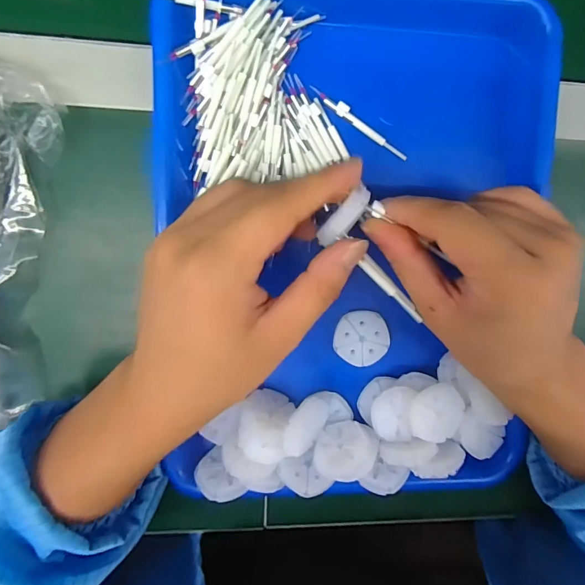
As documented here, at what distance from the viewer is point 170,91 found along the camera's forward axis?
9.24 inches

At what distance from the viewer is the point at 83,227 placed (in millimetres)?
282

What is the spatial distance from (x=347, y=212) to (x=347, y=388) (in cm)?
14.5

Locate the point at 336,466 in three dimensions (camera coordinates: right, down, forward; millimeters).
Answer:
(31, 110, 263)

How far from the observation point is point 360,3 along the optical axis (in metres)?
0.236

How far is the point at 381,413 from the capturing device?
0.270 metres

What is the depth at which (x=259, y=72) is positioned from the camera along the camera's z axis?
234 millimetres

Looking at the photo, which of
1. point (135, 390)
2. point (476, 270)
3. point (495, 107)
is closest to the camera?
point (476, 270)

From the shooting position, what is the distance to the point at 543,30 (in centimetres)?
21.3

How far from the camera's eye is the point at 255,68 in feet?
0.767

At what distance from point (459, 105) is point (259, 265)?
188 millimetres

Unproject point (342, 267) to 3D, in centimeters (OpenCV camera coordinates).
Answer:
(2.6, -1.2, 18.9)

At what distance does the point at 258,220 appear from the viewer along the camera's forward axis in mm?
177

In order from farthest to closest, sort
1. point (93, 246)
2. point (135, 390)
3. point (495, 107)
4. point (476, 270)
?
point (93, 246)
point (495, 107)
point (135, 390)
point (476, 270)

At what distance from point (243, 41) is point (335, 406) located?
244mm

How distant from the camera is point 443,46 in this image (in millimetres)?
242

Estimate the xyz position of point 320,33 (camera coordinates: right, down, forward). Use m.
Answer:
(0.020, -0.168, 0.242)

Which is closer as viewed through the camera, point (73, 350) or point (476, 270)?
point (476, 270)

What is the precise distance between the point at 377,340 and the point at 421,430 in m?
0.065

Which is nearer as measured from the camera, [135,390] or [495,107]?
[135,390]

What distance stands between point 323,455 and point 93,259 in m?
0.205

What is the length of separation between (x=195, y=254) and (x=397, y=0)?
21.2 centimetres
